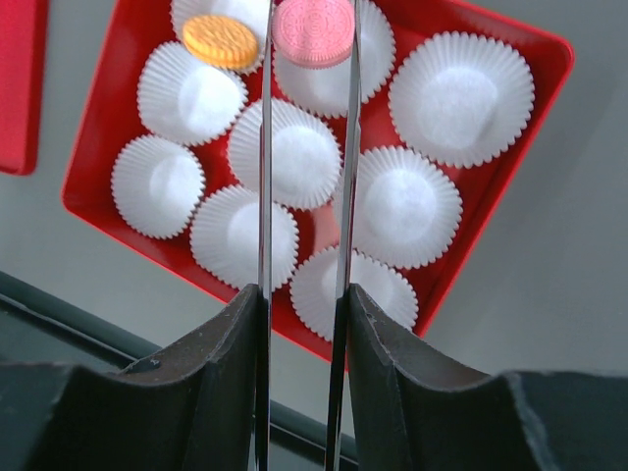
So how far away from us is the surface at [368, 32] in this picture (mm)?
Depth: 224 mm.

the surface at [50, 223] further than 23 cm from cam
yes

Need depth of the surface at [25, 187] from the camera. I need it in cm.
Somewhere near 34 cm.

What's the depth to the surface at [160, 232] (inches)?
11 in, roughly.

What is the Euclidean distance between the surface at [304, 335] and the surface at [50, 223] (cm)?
Straight line: 26 cm.

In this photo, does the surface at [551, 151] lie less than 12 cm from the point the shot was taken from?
no

